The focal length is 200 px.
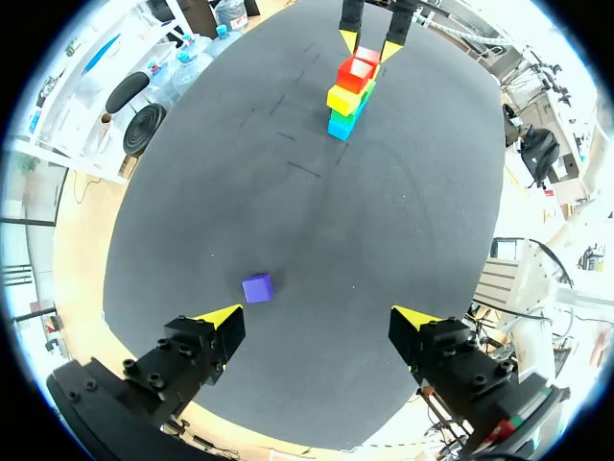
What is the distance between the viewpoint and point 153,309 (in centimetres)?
25.1

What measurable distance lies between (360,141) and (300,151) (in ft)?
0.298

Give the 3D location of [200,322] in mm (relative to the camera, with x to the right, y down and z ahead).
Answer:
(-53, 40, 76)

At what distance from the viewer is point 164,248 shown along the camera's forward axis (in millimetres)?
257

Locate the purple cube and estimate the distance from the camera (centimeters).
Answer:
(257, 287), 23.6 centimeters

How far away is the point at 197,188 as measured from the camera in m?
0.264

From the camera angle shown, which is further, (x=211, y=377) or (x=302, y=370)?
(x=302, y=370)

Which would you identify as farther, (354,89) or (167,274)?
(167,274)

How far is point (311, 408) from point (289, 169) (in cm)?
40.1

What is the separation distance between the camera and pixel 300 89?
0.904ft

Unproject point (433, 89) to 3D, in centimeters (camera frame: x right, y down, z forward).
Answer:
(24.6, -30.4, 28.8)

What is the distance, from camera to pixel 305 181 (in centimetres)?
27.2

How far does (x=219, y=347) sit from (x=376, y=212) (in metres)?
0.252

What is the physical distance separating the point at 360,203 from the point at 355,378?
0.281 metres

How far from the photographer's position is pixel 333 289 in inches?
10.61

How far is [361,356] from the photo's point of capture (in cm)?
26.8

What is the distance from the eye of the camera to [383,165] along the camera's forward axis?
277mm
